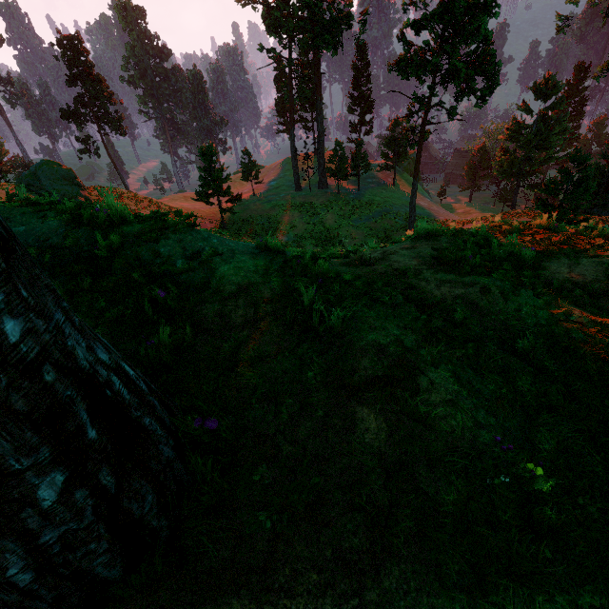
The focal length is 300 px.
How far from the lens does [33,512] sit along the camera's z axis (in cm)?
126

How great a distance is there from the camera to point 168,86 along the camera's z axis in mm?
77750

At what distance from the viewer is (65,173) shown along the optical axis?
23797 millimetres

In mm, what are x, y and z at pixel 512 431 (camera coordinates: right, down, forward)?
(1583, 967, 2318)

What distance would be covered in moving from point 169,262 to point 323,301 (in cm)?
220

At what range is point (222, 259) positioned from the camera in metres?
4.29

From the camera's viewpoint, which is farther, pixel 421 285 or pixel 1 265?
pixel 421 285

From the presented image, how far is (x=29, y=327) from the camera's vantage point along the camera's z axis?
1.23 metres

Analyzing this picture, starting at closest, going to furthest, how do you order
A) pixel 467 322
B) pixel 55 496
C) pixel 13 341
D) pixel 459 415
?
pixel 13 341 < pixel 55 496 < pixel 459 415 < pixel 467 322

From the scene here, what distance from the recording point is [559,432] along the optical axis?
2.46 metres

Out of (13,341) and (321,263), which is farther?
(321,263)

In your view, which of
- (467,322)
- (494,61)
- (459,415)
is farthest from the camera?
(494,61)

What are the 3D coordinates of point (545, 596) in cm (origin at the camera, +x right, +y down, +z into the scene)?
(127, 153, 160)

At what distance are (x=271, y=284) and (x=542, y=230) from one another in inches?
307

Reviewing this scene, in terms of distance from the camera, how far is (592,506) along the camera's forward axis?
1.89 metres

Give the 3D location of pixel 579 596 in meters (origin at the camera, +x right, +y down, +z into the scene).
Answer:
(1.49, 1.58, 1.65)

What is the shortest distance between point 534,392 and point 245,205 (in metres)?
41.1

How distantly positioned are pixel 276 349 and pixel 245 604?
1.82 m

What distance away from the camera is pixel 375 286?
3941mm

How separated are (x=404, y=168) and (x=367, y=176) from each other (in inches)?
307

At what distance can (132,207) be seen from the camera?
29.4 metres

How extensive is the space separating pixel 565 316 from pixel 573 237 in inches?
180

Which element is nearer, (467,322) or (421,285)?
(467,322)
